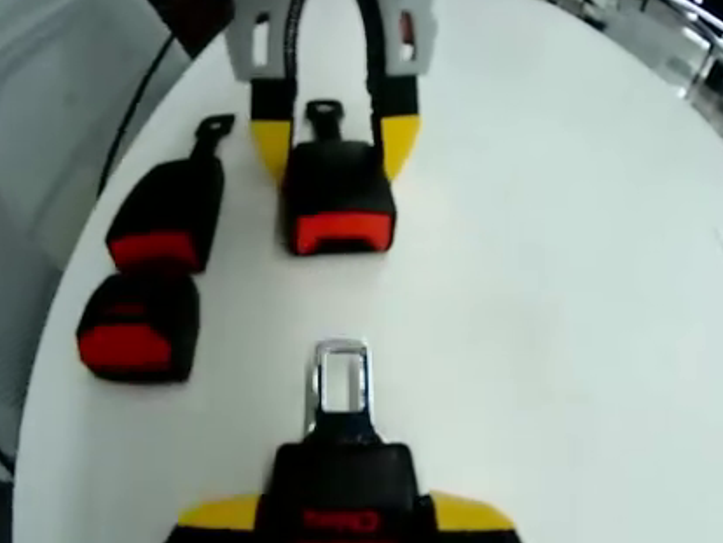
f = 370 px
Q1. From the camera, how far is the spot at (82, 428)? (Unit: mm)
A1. 122 mm, roughly.

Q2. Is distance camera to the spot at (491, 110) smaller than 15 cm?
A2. Nope.

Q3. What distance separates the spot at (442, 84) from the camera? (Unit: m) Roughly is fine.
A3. Somewhere near 0.33 m.

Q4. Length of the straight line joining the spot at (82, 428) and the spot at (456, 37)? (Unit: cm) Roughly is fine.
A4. Somewhere around 59 cm.

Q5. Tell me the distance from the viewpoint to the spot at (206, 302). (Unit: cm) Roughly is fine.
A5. The spot at (206, 302) sits about 17 cm away.

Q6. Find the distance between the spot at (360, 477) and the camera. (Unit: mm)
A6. 110 mm.

